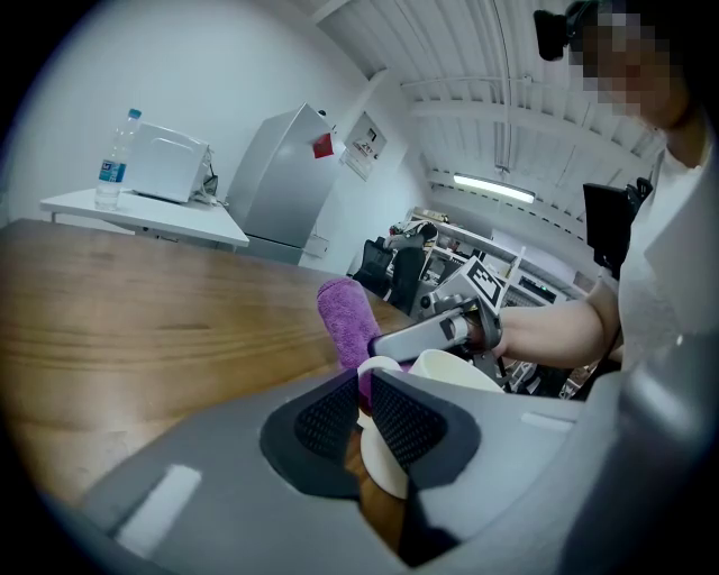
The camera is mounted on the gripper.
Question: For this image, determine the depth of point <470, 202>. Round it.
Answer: about 119 inches

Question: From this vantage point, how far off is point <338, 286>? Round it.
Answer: about 6 inches

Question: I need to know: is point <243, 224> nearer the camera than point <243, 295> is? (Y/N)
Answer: N

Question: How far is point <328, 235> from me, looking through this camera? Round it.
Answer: about 74 inches

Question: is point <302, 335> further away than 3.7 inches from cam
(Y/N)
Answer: Y

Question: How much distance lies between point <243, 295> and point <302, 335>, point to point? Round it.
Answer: about 5 inches

